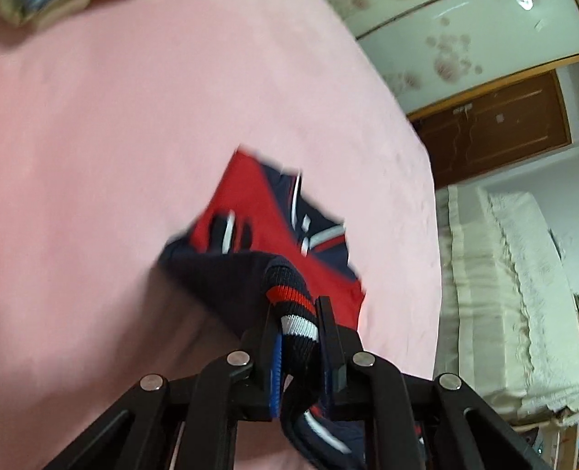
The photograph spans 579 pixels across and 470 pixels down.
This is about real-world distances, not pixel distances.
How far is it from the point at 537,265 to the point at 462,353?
0.726m

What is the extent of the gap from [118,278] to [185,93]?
220 mm

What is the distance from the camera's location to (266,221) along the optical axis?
31.4 centimetres

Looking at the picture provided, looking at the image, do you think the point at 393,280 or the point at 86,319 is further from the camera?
the point at 393,280

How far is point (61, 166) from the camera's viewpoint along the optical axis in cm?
16.4

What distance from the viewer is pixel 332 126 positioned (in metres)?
0.563

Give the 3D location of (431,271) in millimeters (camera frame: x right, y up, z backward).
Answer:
(446, -115, -806)

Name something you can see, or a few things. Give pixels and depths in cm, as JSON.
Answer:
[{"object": "pink bedspread", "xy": [91, 130], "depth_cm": 19.0}]

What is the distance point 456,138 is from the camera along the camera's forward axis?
2.297 meters

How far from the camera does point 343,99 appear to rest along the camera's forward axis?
685 mm

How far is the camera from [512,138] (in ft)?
6.471

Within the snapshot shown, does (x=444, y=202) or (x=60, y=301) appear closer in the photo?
(x=60, y=301)

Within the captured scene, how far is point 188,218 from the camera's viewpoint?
0.814 ft

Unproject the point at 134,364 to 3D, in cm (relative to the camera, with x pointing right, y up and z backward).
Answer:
(-11.6, -9.6, -17.2)

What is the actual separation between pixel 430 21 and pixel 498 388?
2.110m

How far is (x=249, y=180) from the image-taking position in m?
0.311

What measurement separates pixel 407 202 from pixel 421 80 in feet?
4.613

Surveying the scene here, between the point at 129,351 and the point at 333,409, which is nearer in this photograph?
the point at 333,409
